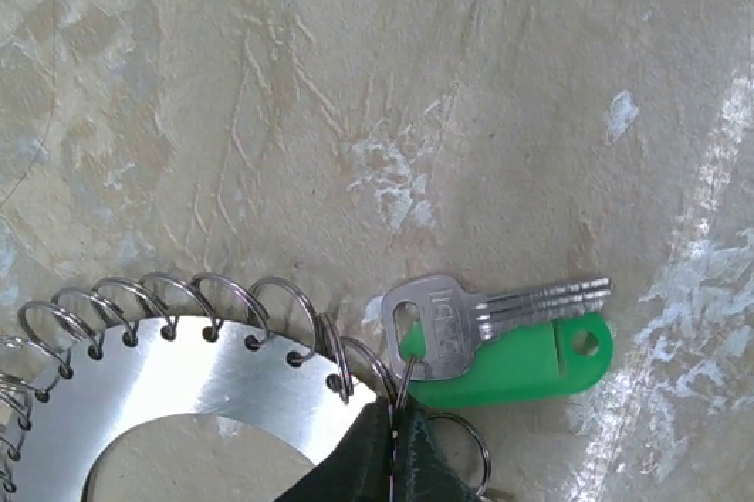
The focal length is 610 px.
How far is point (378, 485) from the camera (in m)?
0.098
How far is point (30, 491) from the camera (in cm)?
17.6
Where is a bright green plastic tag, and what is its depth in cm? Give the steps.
Position in the image: (545, 360)
Edges: (409, 388), (612, 347)
Apparent span = √((612 − 409)² + (388 − 347)²) = 207 px
True span ≈ 4.8 cm
Depth = focal length × true span ÷ apparent span = 610 × 4.8 ÷ 207 = 14.1 cm
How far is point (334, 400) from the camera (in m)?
0.155
